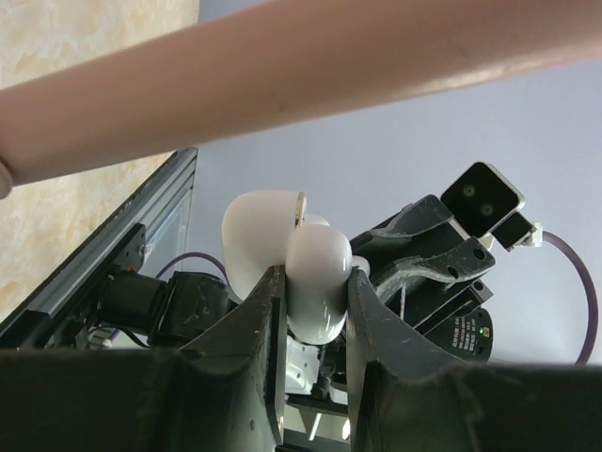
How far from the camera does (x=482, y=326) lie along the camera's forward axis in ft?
1.023

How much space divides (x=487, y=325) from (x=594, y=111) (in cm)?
45.4

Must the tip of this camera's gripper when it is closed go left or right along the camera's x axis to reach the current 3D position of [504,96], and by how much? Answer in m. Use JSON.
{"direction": "right", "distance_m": 0.292}

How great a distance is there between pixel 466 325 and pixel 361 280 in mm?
219

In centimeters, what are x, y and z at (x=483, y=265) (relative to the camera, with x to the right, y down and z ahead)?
(10.8, 2.3, 23.7)

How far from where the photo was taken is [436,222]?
0.252 metres

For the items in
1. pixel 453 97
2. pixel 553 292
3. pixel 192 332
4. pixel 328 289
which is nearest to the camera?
pixel 328 289

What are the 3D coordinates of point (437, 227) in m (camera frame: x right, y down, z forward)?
(0.085, 0.001, 0.251)

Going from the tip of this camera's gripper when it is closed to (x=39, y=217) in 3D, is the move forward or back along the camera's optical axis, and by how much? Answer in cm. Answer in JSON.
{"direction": "forward", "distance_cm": 16.2}

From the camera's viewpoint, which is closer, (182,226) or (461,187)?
(461,187)

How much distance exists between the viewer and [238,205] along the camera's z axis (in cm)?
14.6

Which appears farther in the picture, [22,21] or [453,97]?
[453,97]

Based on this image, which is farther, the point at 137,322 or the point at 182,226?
the point at 182,226

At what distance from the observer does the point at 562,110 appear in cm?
57.9

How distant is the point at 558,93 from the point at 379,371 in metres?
0.652

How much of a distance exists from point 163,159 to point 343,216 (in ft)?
1.059

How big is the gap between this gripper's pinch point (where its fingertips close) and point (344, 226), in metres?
0.591

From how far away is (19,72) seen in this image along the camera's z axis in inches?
9.81

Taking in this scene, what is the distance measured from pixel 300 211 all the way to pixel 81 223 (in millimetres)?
312

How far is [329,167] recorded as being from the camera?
67.8 centimetres

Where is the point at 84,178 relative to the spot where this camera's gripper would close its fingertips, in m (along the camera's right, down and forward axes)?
(-0.194, -0.061, 0.209)

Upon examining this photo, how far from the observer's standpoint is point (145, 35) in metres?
0.394

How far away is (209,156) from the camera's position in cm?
70.1

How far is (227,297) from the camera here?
436mm

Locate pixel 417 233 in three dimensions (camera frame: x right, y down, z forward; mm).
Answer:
(68, 4, 235)

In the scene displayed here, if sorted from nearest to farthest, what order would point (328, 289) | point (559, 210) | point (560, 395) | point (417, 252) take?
point (560, 395)
point (328, 289)
point (417, 252)
point (559, 210)

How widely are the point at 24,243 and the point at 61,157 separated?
30.0 centimetres
